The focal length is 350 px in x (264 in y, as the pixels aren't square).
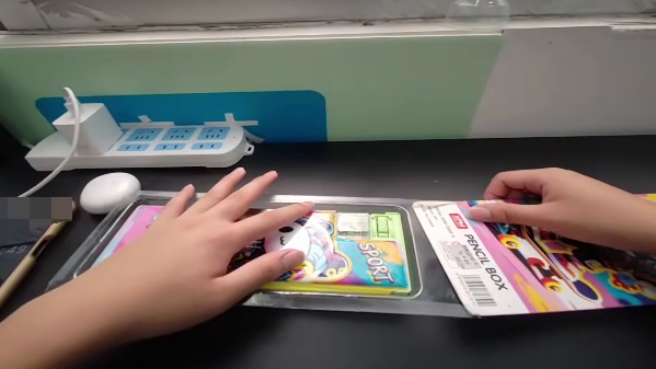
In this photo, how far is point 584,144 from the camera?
0.434 meters

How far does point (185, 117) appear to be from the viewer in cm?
41.5

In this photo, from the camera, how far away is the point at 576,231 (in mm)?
260

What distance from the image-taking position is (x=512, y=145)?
0.445 m

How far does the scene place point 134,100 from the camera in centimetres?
39.7

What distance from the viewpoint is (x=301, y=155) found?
470 mm

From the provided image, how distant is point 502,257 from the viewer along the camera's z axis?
10.81 inches

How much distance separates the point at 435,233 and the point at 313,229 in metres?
0.095

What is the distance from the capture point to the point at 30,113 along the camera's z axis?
403 mm

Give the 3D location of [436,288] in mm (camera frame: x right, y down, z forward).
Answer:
(71, 87, 250)

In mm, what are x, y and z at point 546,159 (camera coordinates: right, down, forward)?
(279, -44, 446)

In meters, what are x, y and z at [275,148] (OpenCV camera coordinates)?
(-0.076, -0.071, 0.497)

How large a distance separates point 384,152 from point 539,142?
195 mm

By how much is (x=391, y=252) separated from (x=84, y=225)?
11.27 inches

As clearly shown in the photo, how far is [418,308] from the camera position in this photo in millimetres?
238
